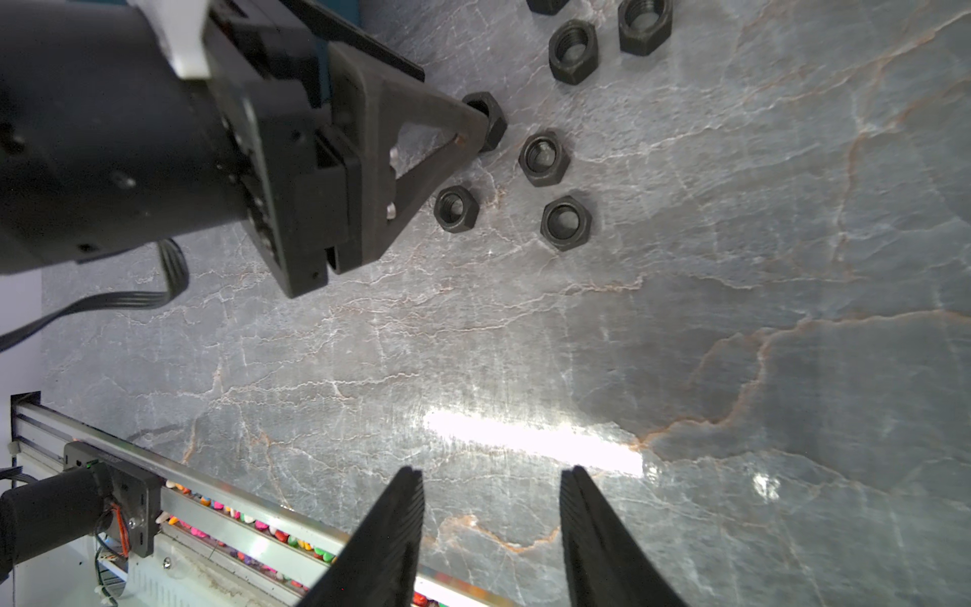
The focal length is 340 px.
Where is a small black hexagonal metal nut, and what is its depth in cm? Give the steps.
Pixel: (568, 220)
Edges: (548, 204), (584, 243)
Apparent size = sqrt((584 - 548)^2 + (243 - 204)^2) = 53 px
Real size ≈ 2.3 cm
Depth = focal length * real size / apparent size = 340 * 2.3 / 53 = 14.8 cm
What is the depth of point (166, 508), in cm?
30.5
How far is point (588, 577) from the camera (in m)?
0.066
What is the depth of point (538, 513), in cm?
16.6
